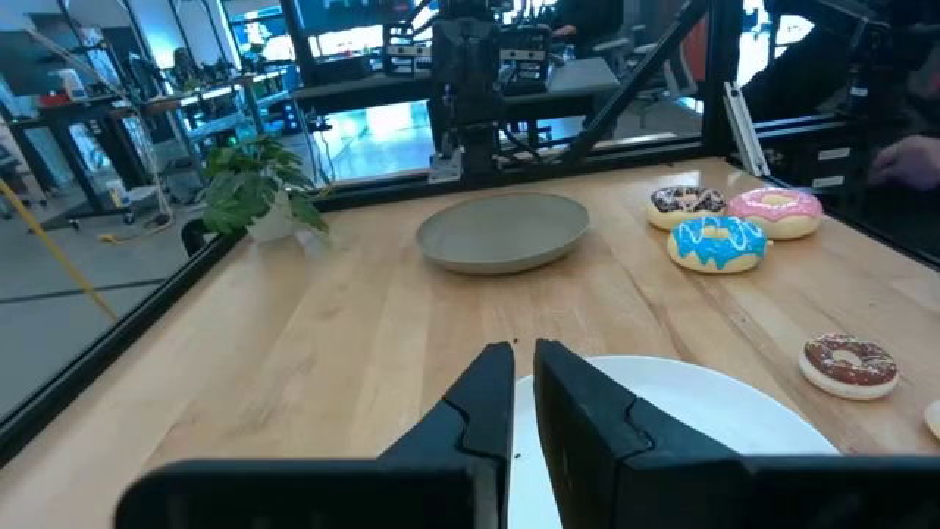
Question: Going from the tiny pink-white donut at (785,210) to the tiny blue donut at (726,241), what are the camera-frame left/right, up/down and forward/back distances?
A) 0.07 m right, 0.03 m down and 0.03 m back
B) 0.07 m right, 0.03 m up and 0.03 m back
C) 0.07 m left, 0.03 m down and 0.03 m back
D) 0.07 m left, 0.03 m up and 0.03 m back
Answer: C

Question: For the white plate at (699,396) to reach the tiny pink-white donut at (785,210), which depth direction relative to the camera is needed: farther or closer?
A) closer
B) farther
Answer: B

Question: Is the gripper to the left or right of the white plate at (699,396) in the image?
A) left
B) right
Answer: A

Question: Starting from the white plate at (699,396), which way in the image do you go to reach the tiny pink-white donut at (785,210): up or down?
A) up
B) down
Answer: A

